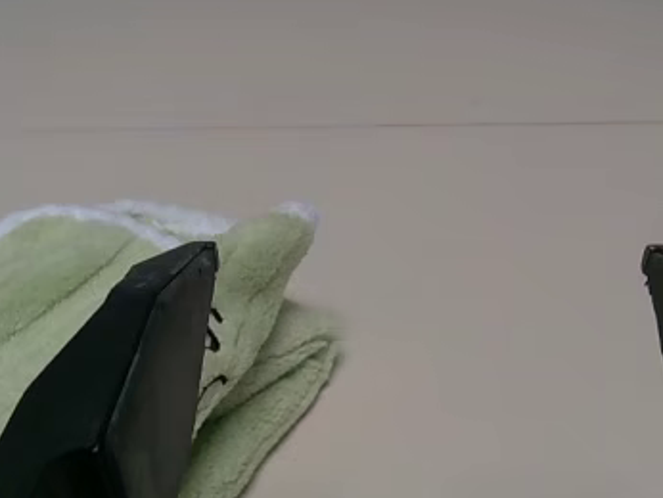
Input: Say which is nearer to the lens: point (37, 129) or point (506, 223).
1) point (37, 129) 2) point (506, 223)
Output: 2)
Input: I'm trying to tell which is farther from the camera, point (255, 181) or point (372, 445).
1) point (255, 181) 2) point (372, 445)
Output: 1)
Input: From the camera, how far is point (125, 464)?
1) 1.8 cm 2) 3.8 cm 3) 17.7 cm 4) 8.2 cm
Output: 4)
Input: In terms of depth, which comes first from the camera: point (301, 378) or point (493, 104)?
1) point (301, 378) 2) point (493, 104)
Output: 1)
